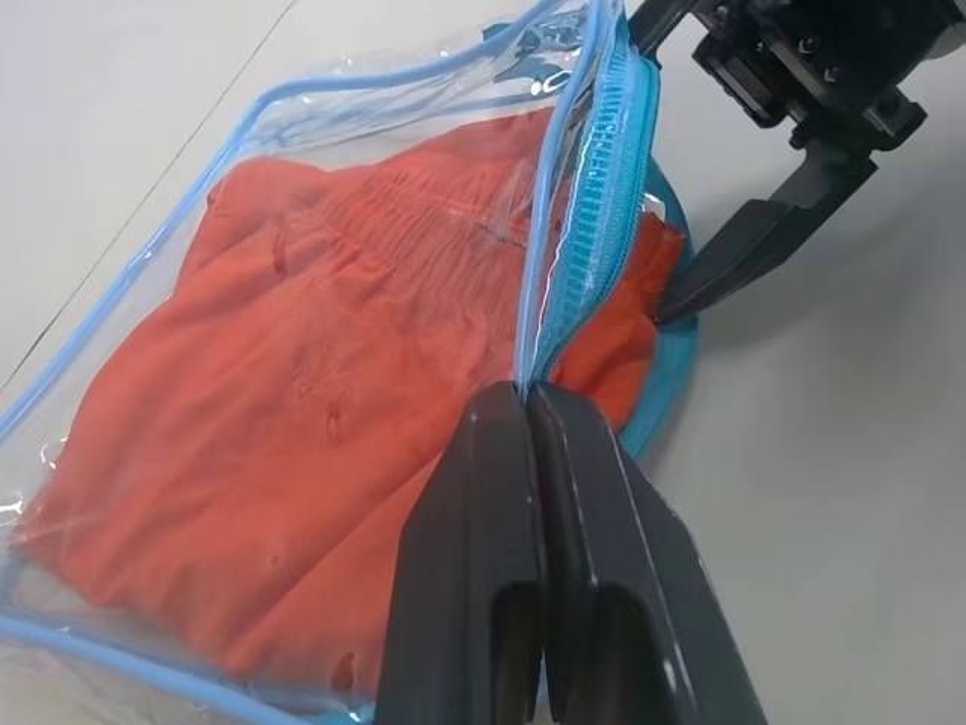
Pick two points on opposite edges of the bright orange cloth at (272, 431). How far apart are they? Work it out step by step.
True size: about 16.0 cm
Edges: (184, 638), (389, 159)
Apparent size = sqrt((389 - 184)^2 + (638 - 159)^2) = 521 px
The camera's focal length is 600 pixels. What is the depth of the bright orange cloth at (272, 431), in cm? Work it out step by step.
Distance = focal length * true size / apparent size = 600 * 16.0 / 521 = 18.4 cm
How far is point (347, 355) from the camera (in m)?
0.178
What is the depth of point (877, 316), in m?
0.180
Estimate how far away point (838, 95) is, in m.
0.157
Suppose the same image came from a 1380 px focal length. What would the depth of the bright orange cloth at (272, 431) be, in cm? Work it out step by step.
Distance = focal length * true size / apparent size = 1380 * 16.0 / 521 = 42.4 cm
